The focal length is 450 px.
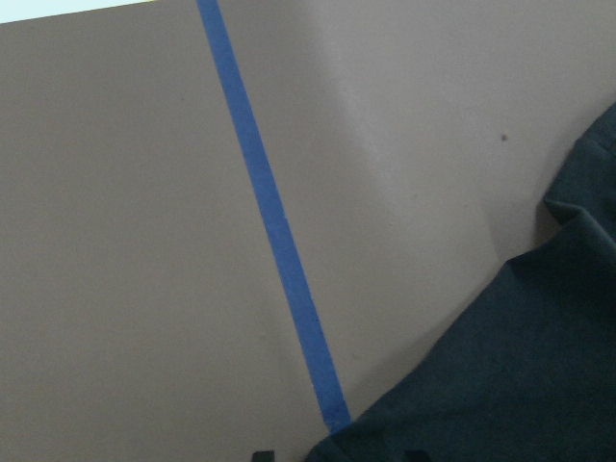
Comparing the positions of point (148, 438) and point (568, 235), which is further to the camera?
point (568, 235)

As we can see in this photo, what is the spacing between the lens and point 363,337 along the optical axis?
7.09 inches

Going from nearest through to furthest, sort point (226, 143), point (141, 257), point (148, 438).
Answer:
point (148, 438) < point (141, 257) < point (226, 143)

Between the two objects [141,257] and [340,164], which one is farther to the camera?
[340,164]

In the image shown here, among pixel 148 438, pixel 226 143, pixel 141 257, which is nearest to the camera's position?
pixel 148 438

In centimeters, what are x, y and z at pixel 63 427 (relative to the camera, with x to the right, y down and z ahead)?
(-8.7, 6.9, 15.8)

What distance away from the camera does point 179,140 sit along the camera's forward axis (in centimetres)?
19.9

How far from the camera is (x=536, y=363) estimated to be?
7.16 inches

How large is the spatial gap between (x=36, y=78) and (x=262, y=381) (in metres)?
0.168

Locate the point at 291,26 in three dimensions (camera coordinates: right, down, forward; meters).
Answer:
(-0.009, -0.105, 0.226)

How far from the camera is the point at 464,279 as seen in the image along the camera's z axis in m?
0.193

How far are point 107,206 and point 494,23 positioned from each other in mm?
219

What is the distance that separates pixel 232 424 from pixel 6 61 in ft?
0.620

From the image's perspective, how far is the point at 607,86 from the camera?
238 millimetres

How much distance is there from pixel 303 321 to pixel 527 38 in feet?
0.645

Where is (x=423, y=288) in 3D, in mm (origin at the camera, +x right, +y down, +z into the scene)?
(49, 23, 190)

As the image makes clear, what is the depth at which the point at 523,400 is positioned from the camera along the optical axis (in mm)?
176

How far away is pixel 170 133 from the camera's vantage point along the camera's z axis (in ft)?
0.656

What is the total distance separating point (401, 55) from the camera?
228mm

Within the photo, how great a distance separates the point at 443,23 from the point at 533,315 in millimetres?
157

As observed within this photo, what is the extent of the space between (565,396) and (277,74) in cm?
18.8

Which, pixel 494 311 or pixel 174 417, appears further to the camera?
pixel 494 311

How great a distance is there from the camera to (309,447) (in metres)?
0.165
